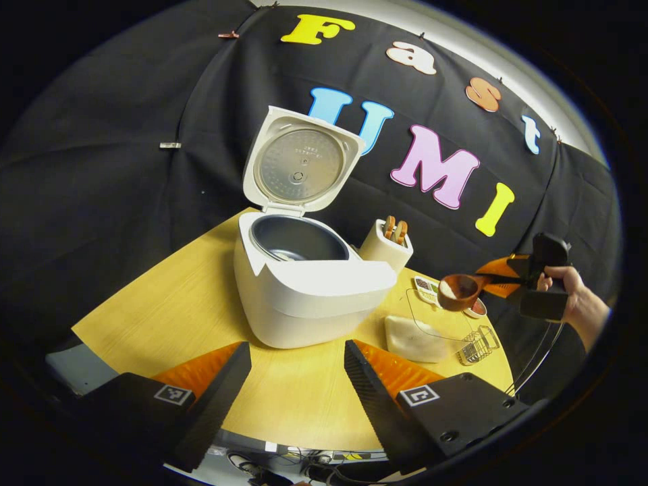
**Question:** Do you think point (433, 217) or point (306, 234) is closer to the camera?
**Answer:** The closer one is point (306, 234).

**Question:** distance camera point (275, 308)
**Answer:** Estimated at 25.5 cm.

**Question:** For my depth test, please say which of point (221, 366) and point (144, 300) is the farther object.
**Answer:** Point (144, 300) is the farther one.

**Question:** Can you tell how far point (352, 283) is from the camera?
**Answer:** 28.1 cm, roughly.

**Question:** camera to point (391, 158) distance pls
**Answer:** It's 75.2 cm away.

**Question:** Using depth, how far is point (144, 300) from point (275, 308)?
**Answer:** 26.9 cm

